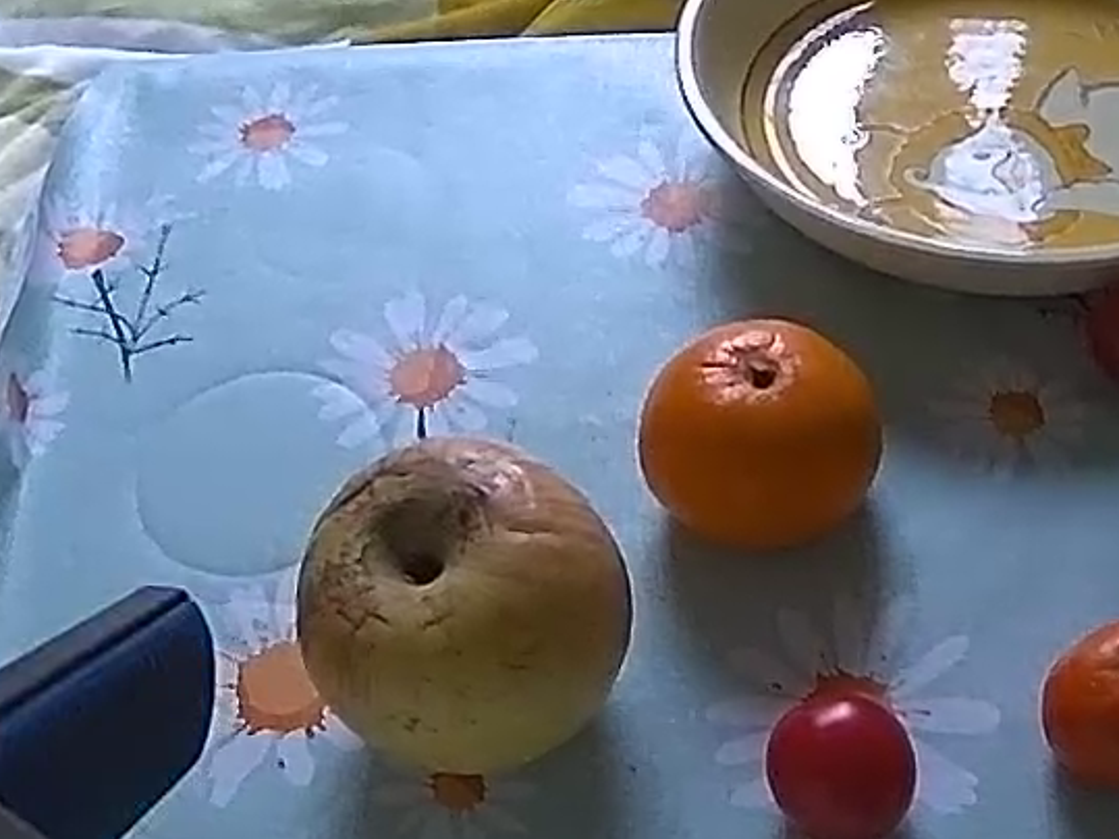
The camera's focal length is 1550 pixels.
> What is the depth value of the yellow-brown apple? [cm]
The estimated depth of the yellow-brown apple from the camera is 30.2cm.
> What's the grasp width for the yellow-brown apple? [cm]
The physical width of the yellow-brown apple comes out to 7.3cm.
